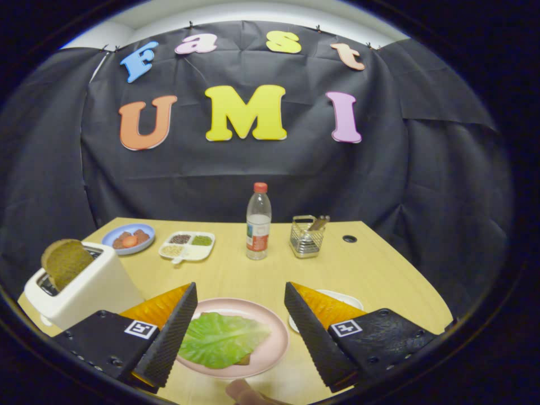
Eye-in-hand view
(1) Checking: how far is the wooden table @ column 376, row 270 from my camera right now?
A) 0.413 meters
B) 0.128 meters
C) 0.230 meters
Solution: A
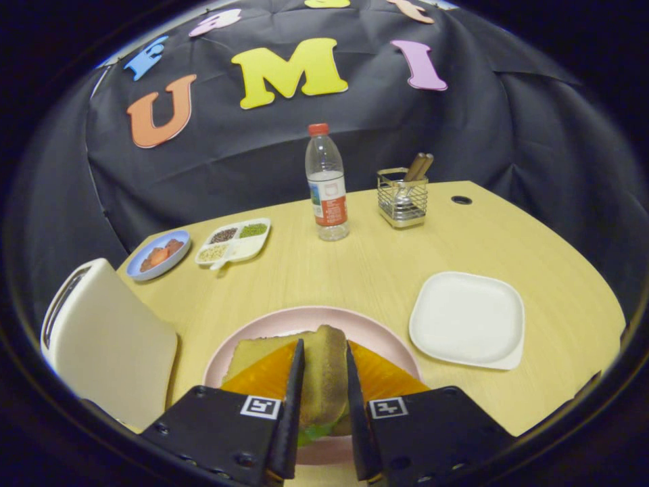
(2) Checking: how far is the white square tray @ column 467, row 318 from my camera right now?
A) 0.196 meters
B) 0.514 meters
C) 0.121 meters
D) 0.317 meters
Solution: A
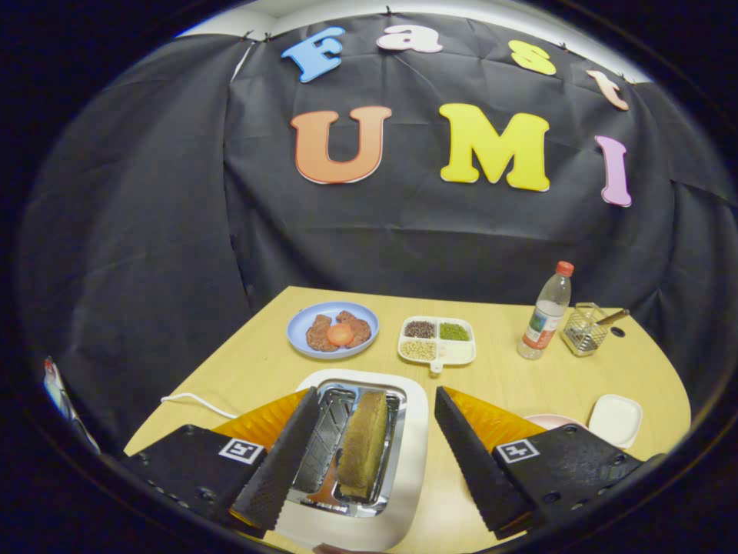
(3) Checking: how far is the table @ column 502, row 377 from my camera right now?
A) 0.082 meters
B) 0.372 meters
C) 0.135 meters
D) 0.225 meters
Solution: B
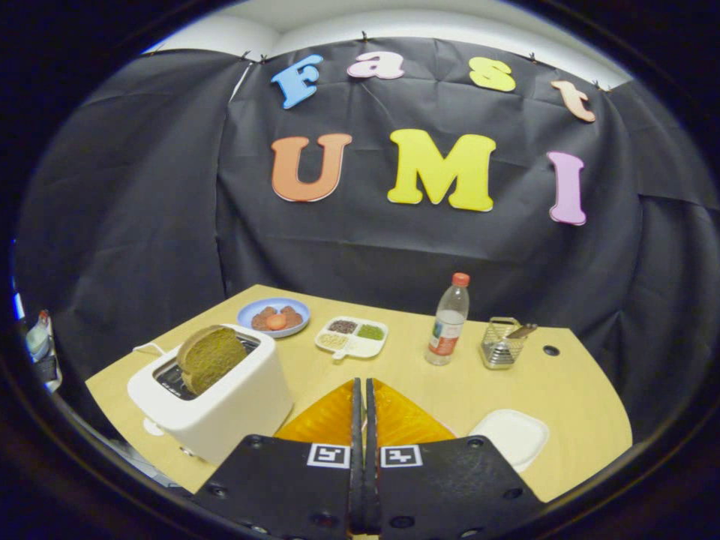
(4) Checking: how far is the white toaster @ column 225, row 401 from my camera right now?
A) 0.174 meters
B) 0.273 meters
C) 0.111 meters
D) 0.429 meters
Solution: A
